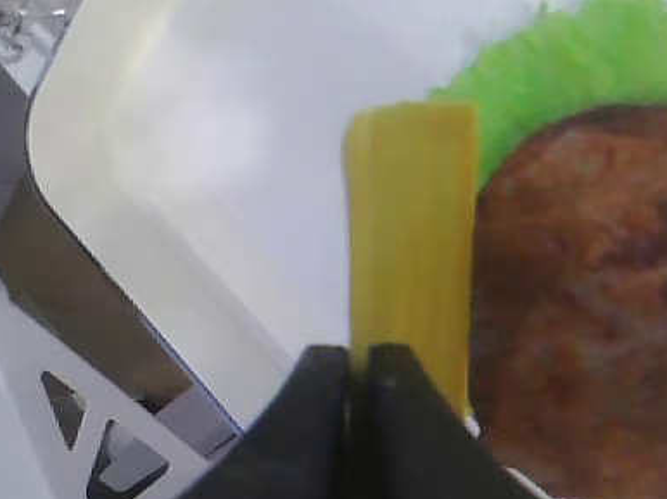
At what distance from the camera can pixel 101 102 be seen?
0.291 m

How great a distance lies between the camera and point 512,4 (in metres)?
0.218

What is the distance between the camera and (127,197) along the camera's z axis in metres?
0.294

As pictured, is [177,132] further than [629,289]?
Yes

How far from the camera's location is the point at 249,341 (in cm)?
27.3

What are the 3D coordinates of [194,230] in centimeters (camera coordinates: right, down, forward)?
(-4.7, -0.6, 28.4)

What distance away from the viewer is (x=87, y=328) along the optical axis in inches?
62.82

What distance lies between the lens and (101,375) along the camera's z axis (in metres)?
0.517

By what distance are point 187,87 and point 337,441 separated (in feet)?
0.657

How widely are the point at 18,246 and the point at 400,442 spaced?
1702 millimetres

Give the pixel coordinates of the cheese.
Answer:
[415, 228]

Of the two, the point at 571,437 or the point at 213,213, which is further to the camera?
the point at 213,213

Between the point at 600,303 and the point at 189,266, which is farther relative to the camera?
the point at 189,266

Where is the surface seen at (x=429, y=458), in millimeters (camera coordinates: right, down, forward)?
(10, 21, 85)

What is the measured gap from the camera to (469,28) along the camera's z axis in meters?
0.225

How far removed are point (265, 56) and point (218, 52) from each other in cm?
1.8

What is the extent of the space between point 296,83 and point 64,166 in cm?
9.0

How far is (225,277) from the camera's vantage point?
0.279 metres
